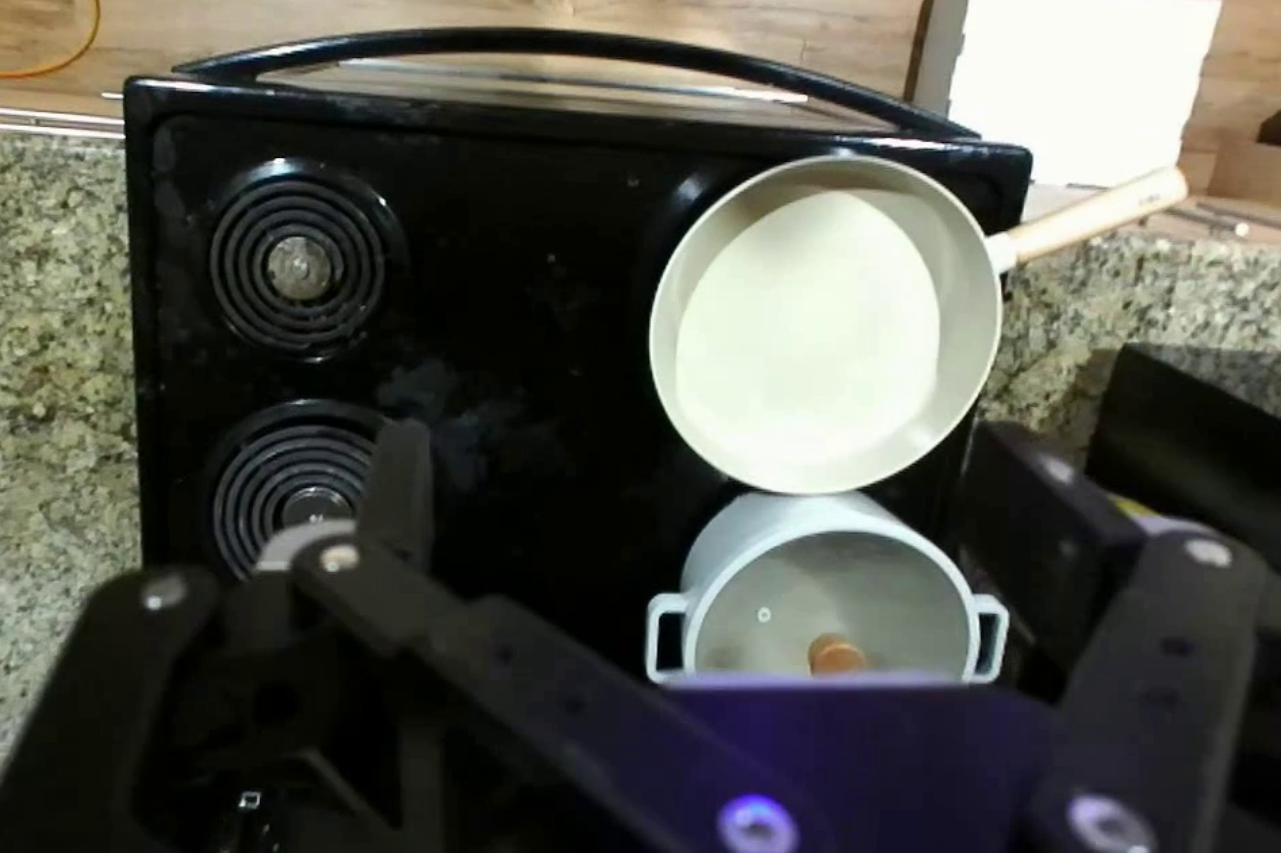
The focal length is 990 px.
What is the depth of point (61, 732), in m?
0.087
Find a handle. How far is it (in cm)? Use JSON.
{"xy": [1139, 199], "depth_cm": 78.9}
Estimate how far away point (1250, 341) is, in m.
0.945
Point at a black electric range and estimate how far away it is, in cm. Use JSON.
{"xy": [411, 219], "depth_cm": 83.5}
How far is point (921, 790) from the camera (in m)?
0.083
